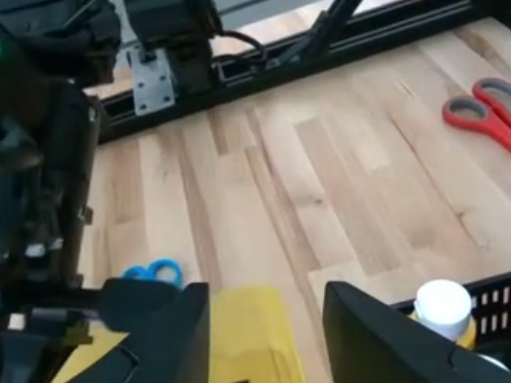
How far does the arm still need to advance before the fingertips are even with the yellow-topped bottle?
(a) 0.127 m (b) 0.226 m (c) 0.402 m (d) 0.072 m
a
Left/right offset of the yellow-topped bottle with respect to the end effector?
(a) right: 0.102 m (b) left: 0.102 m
a
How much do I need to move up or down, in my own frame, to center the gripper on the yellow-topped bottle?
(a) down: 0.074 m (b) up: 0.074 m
a
